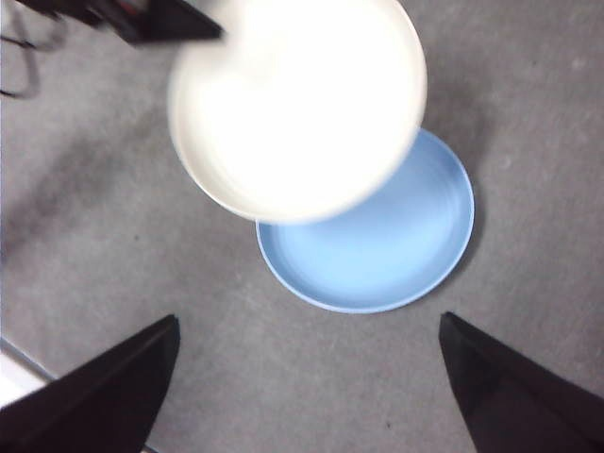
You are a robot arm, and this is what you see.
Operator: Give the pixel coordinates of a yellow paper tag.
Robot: This photo doesn't show any yellow paper tag.
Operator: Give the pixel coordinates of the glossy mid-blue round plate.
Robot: (377,247)
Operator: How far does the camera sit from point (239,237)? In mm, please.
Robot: About 435 mm.
